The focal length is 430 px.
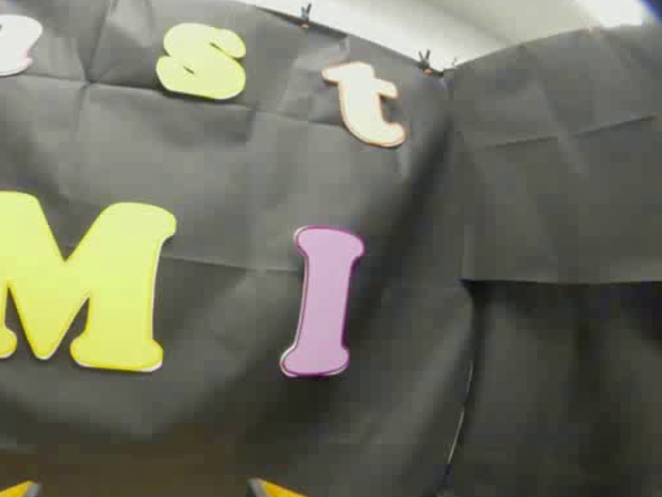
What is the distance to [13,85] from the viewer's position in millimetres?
617

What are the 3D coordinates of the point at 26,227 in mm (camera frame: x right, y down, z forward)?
(-501, -61, 571)

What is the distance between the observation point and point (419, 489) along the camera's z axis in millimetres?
903

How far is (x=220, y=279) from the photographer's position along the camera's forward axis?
30.17 inches

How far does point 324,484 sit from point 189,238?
0.664 meters

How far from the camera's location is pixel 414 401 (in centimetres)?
95.3

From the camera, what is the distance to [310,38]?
1.194 meters

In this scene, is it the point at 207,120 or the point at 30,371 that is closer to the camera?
the point at 30,371

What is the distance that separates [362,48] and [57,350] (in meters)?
1.355

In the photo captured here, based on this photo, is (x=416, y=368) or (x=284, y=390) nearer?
(x=284, y=390)

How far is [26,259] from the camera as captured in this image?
21.91 inches

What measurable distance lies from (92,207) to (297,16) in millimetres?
1052

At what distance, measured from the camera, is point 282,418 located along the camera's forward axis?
0.773 m

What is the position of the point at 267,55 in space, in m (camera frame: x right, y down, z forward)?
(-0.113, -0.616, 1.070)

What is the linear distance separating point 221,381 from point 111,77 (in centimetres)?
76.0

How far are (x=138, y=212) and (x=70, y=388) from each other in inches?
15.12

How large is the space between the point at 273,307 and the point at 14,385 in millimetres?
507

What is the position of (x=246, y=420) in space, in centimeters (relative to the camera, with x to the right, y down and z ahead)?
(-14.4, 37.1, 72.7)

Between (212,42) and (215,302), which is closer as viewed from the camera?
(215,302)

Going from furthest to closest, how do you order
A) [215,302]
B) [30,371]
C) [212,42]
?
[212,42] → [215,302] → [30,371]

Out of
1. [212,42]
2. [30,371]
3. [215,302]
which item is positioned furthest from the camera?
[212,42]

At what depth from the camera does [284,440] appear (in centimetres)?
76.7

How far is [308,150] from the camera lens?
996 millimetres
